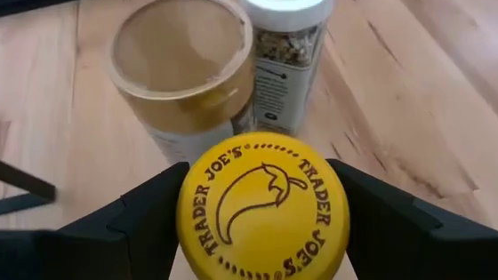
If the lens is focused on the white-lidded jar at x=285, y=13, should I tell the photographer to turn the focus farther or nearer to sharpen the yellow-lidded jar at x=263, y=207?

Nearer.

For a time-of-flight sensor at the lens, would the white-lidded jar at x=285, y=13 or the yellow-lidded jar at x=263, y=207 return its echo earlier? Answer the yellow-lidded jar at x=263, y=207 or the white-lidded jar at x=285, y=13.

The yellow-lidded jar.

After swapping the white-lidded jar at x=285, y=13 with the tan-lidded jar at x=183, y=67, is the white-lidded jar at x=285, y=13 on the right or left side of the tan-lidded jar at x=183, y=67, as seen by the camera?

Left.

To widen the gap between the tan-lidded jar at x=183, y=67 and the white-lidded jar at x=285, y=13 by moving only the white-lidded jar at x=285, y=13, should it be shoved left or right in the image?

Right.

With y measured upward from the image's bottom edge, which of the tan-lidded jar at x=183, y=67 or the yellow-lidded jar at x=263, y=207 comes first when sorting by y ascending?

The yellow-lidded jar.

